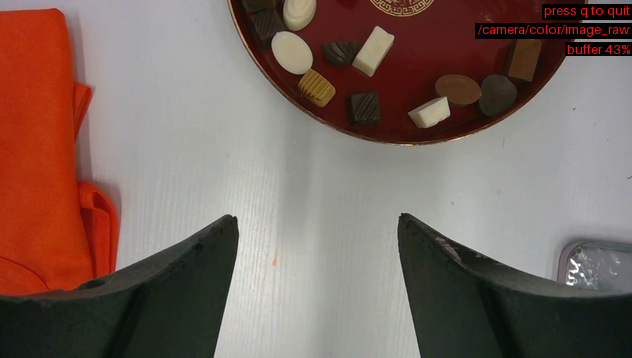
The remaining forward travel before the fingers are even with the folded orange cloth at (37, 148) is 10.5 cm.
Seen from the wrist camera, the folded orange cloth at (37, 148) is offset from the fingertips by 22.7 cm to the left.
